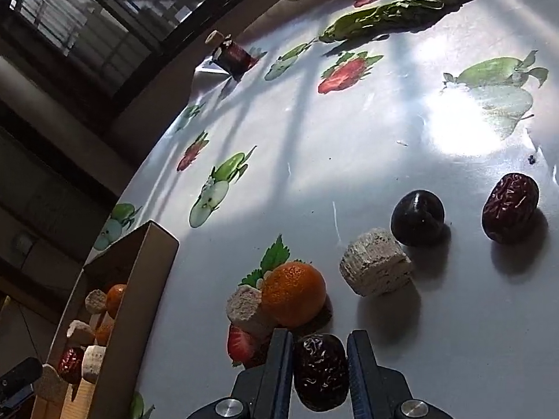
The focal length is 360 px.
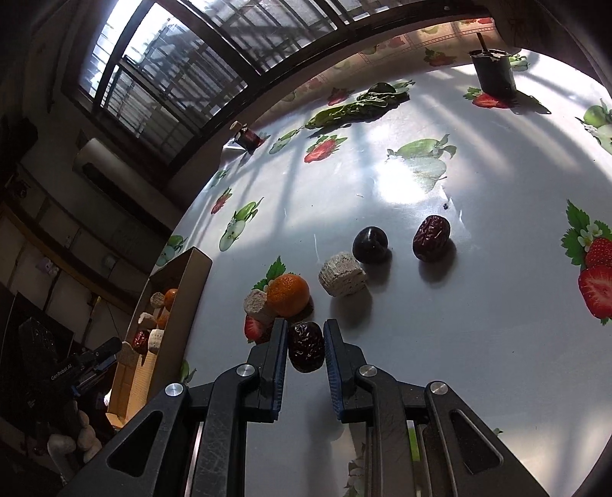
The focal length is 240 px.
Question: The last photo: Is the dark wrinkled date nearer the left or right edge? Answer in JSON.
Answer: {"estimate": "right"}

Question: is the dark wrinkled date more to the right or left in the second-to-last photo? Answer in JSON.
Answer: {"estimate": "right"}

